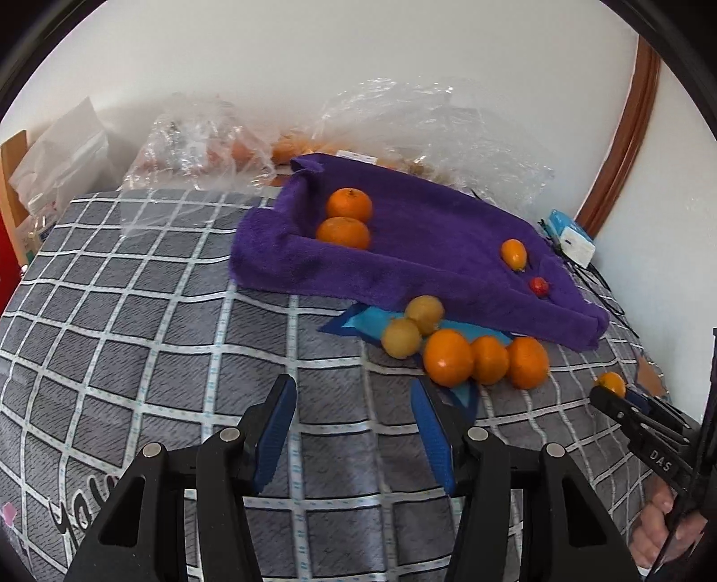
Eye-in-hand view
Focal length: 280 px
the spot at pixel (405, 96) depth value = 12.1 inches
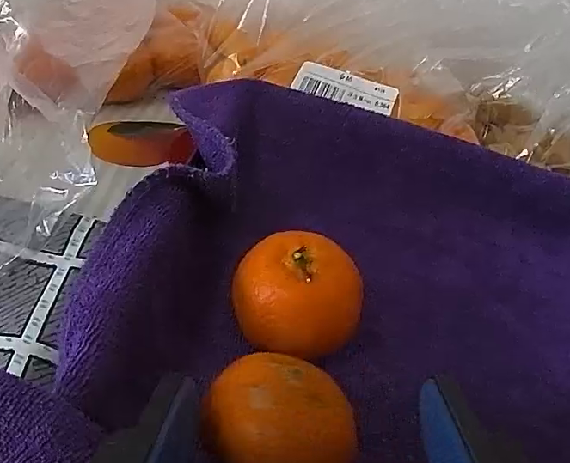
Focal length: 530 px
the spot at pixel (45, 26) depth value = 8.5 inches
